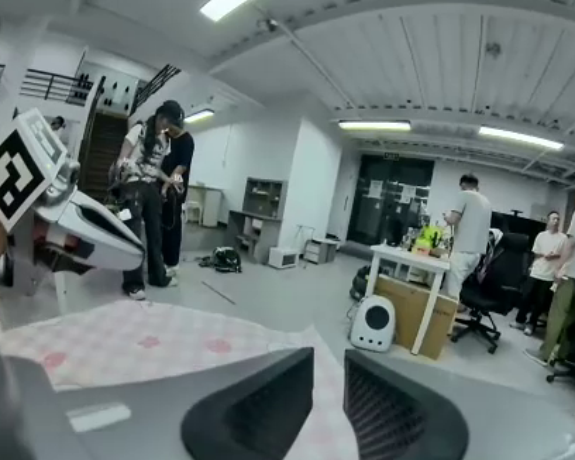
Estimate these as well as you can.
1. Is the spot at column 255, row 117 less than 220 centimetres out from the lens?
No
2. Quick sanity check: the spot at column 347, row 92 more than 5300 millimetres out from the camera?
No
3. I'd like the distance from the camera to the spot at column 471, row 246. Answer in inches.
Approx. 55.6 inches
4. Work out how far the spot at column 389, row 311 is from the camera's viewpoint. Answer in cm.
Approx. 134.7 centimetres
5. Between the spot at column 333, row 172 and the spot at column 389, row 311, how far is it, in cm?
Approx. 320.4 centimetres
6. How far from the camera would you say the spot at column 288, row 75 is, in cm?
Approx. 274.2 centimetres
